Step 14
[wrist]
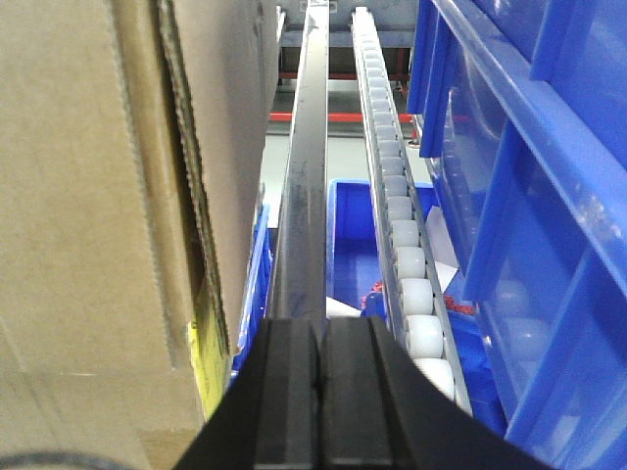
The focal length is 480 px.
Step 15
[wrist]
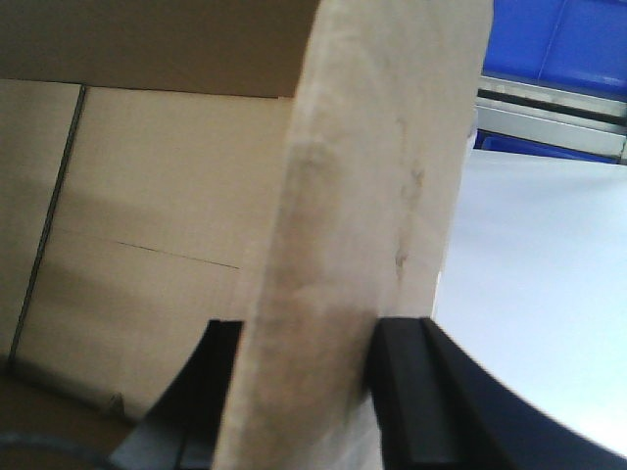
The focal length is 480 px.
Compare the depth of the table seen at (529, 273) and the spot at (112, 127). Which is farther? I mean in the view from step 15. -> table seen at (529, 273)
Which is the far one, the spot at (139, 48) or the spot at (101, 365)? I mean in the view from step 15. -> spot at (101, 365)
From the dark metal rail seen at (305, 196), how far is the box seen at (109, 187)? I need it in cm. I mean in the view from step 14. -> 28.2
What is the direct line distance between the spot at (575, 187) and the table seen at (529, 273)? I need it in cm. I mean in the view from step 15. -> 19.0
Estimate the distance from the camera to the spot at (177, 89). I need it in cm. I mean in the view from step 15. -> 36.6
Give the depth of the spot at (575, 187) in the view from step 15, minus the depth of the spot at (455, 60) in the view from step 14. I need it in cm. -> 27.6
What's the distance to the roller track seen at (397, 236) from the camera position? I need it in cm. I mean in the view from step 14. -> 42.8
